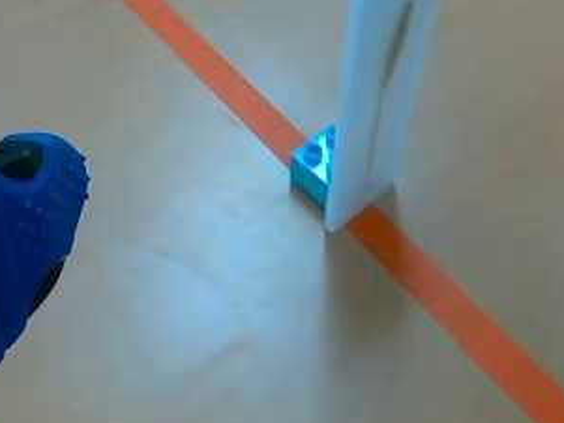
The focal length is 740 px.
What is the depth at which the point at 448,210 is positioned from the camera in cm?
35.7

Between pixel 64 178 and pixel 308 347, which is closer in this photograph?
pixel 64 178

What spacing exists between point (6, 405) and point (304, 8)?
258mm

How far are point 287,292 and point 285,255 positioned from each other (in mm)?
18

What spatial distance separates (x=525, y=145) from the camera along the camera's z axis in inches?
14.83

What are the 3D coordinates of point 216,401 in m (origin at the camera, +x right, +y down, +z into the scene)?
(-0.026, 0.076, 0.309)

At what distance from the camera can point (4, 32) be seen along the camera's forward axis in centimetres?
40.1

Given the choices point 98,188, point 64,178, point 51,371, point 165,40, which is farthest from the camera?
point 165,40

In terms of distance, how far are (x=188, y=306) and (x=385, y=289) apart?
0.087 metres

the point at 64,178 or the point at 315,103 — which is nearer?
the point at 64,178

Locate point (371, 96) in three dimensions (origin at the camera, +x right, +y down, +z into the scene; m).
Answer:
(0.036, -0.046, 0.292)

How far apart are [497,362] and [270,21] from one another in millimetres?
221

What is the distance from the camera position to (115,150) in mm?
366

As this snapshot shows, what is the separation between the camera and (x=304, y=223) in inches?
13.84

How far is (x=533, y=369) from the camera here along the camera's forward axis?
318 mm

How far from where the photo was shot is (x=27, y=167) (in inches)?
3.92

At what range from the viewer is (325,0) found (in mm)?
426

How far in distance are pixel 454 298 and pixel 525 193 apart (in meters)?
0.070

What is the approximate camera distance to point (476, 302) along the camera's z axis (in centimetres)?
33.3

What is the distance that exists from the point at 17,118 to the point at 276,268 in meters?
0.153

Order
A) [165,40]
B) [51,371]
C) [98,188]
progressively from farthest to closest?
[165,40] > [98,188] > [51,371]

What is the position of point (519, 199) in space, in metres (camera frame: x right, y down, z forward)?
(0.117, -0.006, 0.360)

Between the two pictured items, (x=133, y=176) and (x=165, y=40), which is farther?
(x=165, y=40)
